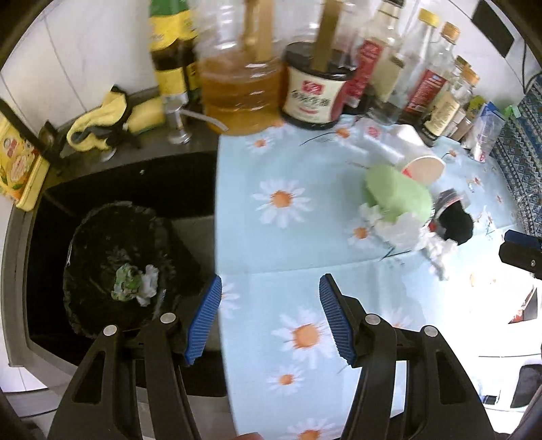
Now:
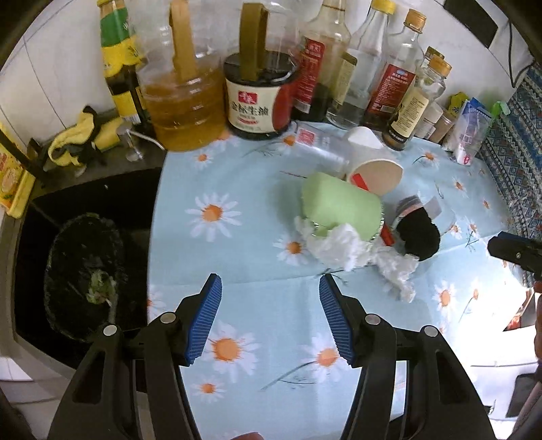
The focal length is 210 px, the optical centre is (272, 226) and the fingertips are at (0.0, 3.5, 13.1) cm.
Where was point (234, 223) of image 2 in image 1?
[305, 209]
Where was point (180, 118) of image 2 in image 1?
[241, 101]
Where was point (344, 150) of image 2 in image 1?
[399, 145]
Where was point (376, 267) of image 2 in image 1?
[425, 251]
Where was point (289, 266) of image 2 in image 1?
[358, 250]
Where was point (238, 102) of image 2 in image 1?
[301, 91]
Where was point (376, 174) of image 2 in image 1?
[421, 169]
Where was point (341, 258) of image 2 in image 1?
[413, 241]
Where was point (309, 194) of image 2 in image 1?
[378, 184]
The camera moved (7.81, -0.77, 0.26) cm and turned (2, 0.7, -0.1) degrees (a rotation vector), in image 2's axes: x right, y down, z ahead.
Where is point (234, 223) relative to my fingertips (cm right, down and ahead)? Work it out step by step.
Same point in image 1: (305, 209)
Lens distortion: small
Corrected for the turn = (305, 209) rotated by (-2, -0.7, 0.1) degrees = (302, 216)
Shift in x = 302 - 234 = 68 px
Pixels from centre = 302 - 272 = 30 px
Depth = (focal length * move right - pixels from centre * move ahead) / shift = (210 * 7.81 - 30 * 0.26) / 68 = (1640.1 - 7.8) / 68 = 1632.3 / 68 = 24.0 cm
Right of the camera = (x - centre x) * depth / focal length = (234 - 272) * 24.0 / 210 = -4.3 cm
Down from the camera = (y - centre y) * depth / focal length = (223 - 226) * 24.0 / 210 = -0.3 cm
From the fingertips = (right, down, depth) - fingertips = (-4.3, -0.3, 24.0) - (0.0, 3.5, 13.1) = (-4.3, -3.8, 10.9) cm
Between the fingers? no
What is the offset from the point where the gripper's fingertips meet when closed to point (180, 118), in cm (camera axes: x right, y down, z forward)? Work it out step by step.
Same point in image 1: (241, 101)
Lens distortion: too large to triangulate
Depth by eye: about 22.0 cm
Right of the camera: about -11.5 cm
Down from the camera: about -13.6 cm
From the fingertips = (right, down, depth) - fingertips = (-11.5, -13.6, 22.0) - (0.0, 3.5, 13.1) = (-11.5, -17.1, 8.9) cm
Between the fingers? no
